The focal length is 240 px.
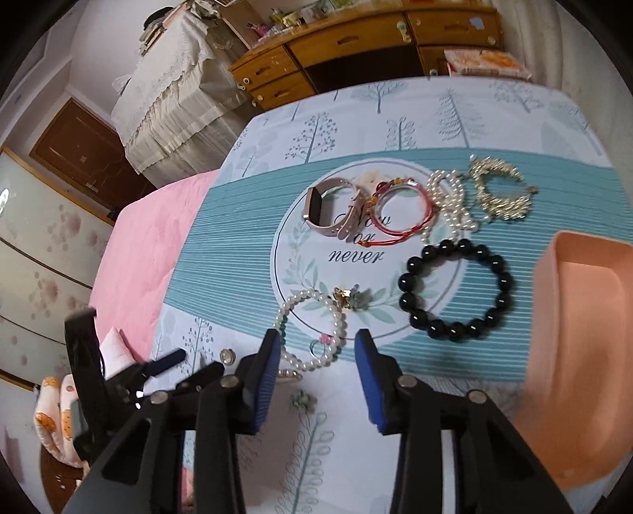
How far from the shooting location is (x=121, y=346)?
560mm

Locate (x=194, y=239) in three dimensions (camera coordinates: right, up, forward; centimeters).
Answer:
(-20.9, 5.7, 37.2)

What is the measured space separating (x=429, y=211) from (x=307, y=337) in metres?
0.157

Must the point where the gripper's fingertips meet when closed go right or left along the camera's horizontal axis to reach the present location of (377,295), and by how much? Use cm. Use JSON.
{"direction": "right", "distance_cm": 4.9}

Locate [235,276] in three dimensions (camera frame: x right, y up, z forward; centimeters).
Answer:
(-10.1, -0.5, 28.5)

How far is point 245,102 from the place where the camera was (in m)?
1.026

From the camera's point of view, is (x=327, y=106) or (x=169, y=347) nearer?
(x=169, y=347)

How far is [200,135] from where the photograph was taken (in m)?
1.160

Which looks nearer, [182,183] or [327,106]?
[327,106]

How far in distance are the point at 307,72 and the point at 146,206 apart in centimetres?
102.7

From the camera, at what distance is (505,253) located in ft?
0.508

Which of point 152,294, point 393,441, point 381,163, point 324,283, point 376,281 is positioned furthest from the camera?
point 152,294

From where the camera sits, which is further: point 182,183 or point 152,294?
point 182,183

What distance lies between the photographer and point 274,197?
0.308 meters

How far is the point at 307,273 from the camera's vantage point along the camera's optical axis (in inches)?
9.36

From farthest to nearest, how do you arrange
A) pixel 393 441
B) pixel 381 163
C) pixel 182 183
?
pixel 182 183 > pixel 381 163 > pixel 393 441

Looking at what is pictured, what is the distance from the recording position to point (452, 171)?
0.197m

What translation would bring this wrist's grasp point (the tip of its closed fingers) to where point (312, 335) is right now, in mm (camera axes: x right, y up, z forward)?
(-6, -20, 82)

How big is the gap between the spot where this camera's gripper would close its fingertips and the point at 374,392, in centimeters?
5.4

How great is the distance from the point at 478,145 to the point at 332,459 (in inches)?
13.42

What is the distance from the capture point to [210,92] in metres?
0.879

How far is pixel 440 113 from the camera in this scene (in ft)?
0.767

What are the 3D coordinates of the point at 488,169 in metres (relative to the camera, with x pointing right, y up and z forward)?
(0.163, 0.099, 0.174)

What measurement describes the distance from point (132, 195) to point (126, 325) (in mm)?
2521

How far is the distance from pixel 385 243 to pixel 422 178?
0.083 metres

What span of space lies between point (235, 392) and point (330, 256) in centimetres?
17.2

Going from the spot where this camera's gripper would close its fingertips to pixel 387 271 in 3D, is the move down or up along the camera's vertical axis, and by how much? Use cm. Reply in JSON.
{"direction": "up", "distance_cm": 3.7}
